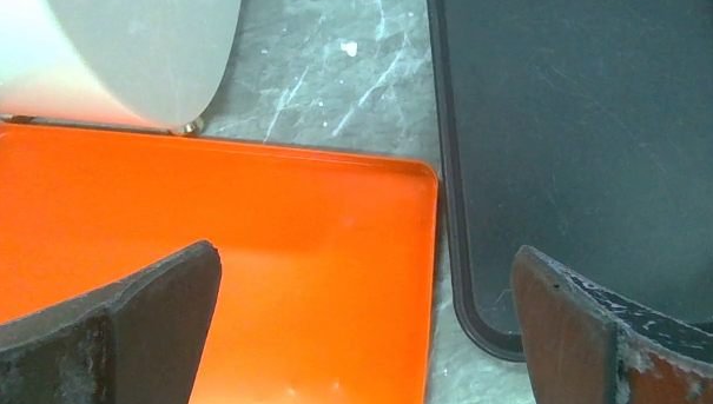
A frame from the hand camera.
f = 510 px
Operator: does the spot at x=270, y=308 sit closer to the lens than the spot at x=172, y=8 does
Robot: Nope
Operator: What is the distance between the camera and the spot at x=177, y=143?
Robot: 364 mm
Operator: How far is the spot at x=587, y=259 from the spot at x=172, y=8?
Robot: 291 mm
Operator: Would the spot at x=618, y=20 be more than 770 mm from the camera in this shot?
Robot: Nope
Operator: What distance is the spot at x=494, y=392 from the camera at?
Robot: 313 mm
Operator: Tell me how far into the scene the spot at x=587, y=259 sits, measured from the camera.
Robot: 328 mm
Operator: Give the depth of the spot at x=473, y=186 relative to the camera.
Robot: 344 mm
